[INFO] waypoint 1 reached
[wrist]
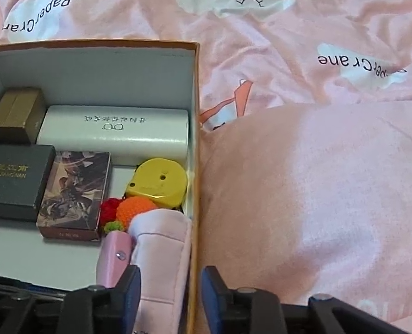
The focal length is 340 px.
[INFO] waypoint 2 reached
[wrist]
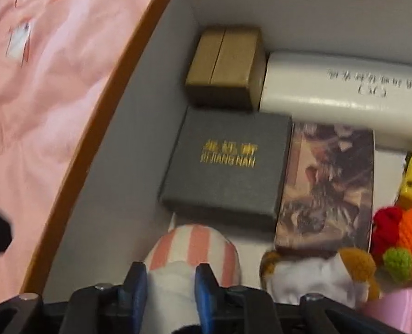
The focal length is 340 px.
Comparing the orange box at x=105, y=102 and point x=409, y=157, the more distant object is point x=409, y=157.
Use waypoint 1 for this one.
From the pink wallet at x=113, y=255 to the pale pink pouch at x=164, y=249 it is 3 cm.
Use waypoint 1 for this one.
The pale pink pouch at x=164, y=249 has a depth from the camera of 21 cm.
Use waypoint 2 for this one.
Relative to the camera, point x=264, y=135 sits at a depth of 22 cm.
